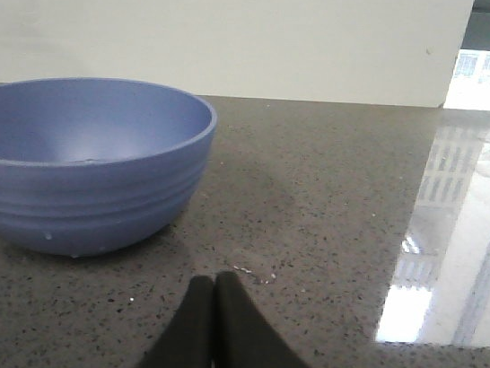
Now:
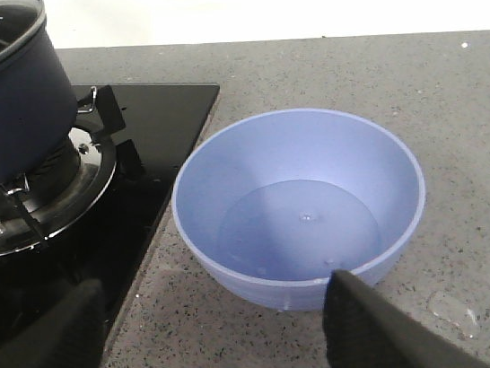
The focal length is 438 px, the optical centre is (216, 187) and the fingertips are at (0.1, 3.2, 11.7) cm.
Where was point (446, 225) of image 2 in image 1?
[247, 204]
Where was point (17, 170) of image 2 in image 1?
out of view
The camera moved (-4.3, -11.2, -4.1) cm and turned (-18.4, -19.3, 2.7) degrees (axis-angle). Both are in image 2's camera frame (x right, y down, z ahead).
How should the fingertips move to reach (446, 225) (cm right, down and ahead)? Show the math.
Same point in image 1: (247, 204)
Lens distortion: small
With the camera's turn undone = (247, 204) rotated by (18.4, 19.3, -2.7) degrees = (409, 48)
Shift in y = 48 - 225 = -177 px
Pixels from centre = 48 - 187 = -139 px
Depth = (focal length · move down - pixels from centre · move ahead) / shift = (438 · (-11.2) - (-139) · (-4.1)) / (-177) = (-4905.6 - 569.9) / (-177) = -5475.5 / (-177) = 30.9 cm
Right of the camera ≈ 16.0 cm
Down from the camera ≈ 2.7 cm
From the fingertips = (right, down, depth) - fingertips = (16.0, 2.7, 30.9) - (0.1, 3.2, 11.7) = (15.9, -0.5, 19.2) cm
Is that point where the fingertips would close? no
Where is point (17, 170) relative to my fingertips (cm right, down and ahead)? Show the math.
Same point in image 1: out of view, so can't triangulate
Estimated depth ≈ 32.3 cm
Right of the camera ≈ -14.5 cm
Down from the camera ≈ -1.2 cm
From the fingertips = (right, down, depth) - fingertips = (-14.5, -1.2, 32.3) - (0.1, 3.2, 11.7) = (-14.6, -4.4, 20.6) cm
Is that point where the fingertips would close? no
